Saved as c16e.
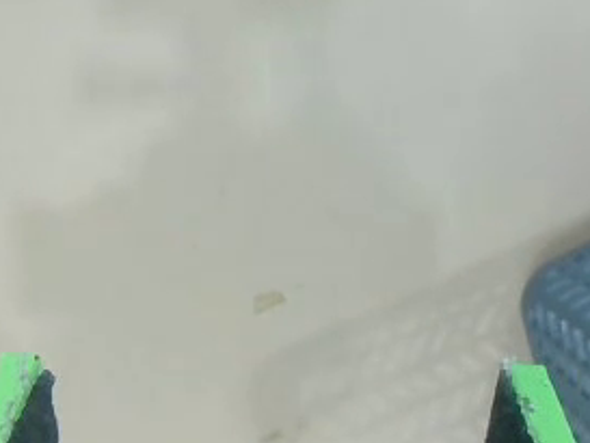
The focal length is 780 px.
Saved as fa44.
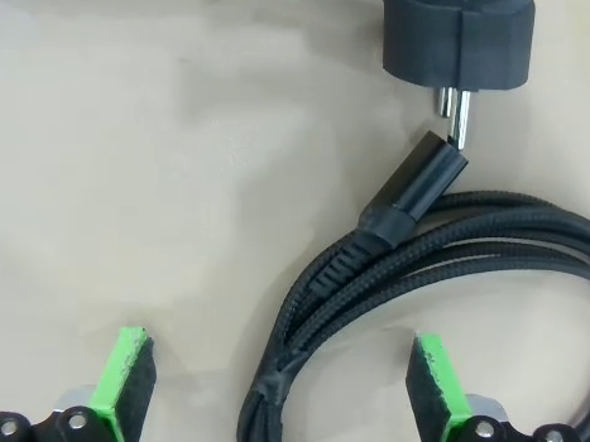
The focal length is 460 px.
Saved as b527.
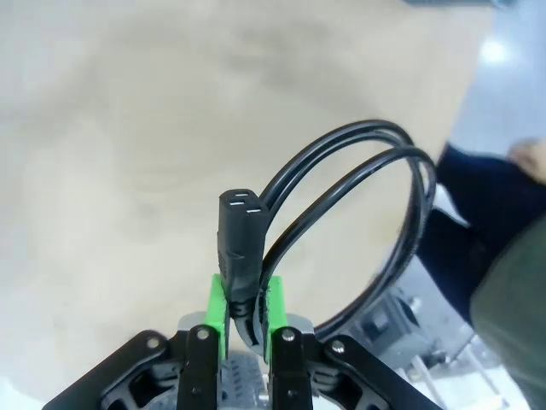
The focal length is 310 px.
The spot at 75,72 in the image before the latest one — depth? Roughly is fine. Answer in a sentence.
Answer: Relative to the camera, the spot at 75,72 in the image before the latest one sits at a depth of 12 centimeters.
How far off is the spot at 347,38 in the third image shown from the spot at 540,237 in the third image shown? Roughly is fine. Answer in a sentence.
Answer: The spot at 540,237 in the third image shown and the spot at 347,38 in the third image shown sit about 45 centimeters from each other.
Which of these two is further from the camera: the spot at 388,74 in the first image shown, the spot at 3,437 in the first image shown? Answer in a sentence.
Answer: Checking the spot at 388,74 in the first image shown against the spot at 3,437 in the first image shown, the farther from the camera turns out to be the spot at 388,74 in the first image shown.
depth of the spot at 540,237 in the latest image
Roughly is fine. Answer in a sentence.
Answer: The spot at 540,237 in the latest image appears at a camera distance of 39 centimeters.
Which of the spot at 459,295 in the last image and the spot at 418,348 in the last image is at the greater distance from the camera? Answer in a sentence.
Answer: Comparing the spot at 459,295 in the last image with the spot at 418,348 in the last image, the object at greater depth is the spot at 418,348 in the last image.
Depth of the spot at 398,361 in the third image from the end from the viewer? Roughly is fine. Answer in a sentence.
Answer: The camera sees the spot at 398,361 in the third image from the end at a depth of 32 centimeters.
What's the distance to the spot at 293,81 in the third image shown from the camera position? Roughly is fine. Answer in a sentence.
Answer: The camera is separated from the spot at 293,81 in the third image shown by 28 centimeters.
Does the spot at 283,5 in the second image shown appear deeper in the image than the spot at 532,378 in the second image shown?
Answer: no
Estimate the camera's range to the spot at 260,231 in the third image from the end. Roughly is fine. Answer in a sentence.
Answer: The camera sees the spot at 260,231 in the third image from the end at a depth of 30 centimeters.
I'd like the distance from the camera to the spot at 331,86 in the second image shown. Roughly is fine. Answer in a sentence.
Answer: From where the picture was taken, the spot at 331,86 in the second image shown is about 12 centimeters away.
